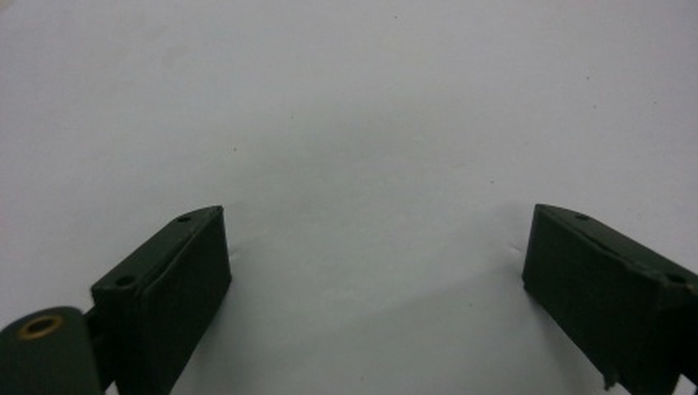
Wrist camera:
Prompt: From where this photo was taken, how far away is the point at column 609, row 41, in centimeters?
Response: About 16.2 cm

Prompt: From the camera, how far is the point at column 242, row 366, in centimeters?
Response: About 10.9 cm

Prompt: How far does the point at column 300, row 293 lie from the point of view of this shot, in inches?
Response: About 4.7 in

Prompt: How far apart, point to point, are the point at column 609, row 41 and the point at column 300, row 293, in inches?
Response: About 6.9 in

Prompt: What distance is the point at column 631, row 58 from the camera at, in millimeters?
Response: About 158 mm

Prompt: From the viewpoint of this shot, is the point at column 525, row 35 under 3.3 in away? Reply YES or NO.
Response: NO

